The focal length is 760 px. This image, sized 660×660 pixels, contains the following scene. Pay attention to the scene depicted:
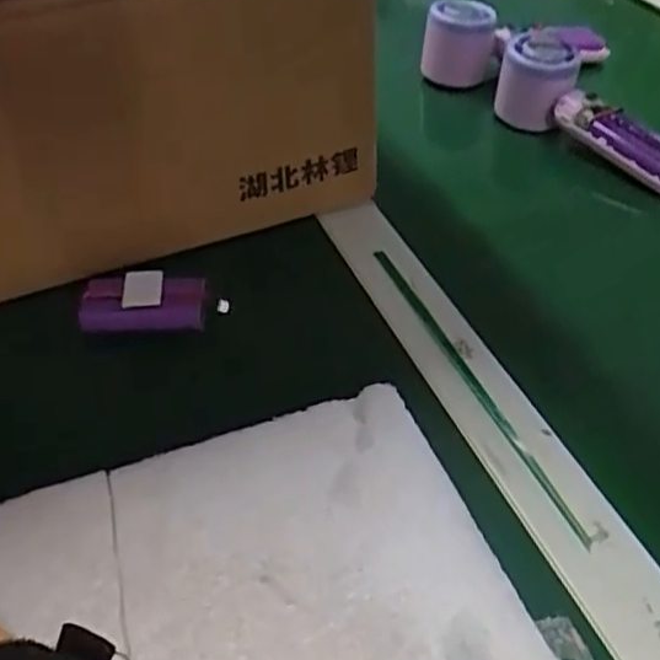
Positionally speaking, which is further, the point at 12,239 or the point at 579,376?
the point at 579,376

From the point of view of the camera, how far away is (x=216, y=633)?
286 mm

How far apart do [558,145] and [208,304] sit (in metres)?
0.335

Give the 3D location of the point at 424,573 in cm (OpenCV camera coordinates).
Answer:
(3.8, 9.7, 30.1)

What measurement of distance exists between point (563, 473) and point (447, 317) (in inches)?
4.55

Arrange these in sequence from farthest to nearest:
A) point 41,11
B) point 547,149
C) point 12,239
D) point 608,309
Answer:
1. point 608,309
2. point 547,149
3. point 12,239
4. point 41,11

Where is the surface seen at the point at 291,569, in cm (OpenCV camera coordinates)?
(-1.5, 9.7, 30.7)

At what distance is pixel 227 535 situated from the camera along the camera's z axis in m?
0.317

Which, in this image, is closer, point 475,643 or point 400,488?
point 475,643

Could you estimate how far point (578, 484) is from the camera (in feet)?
1.140

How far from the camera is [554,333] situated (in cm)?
76.3

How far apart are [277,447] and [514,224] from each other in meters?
0.392

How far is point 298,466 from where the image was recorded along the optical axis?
34.1 cm

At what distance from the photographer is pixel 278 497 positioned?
1.079 feet

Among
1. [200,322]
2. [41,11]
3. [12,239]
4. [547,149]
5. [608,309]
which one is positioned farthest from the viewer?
[608,309]

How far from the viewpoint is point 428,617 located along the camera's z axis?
290mm

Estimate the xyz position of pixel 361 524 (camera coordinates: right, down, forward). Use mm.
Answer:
(14, 83, 322)

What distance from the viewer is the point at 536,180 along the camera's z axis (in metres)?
0.619

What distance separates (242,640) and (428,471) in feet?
0.349

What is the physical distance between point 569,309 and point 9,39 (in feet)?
1.834

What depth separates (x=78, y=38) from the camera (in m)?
0.371

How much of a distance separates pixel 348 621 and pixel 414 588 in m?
0.029

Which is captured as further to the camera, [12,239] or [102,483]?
[12,239]
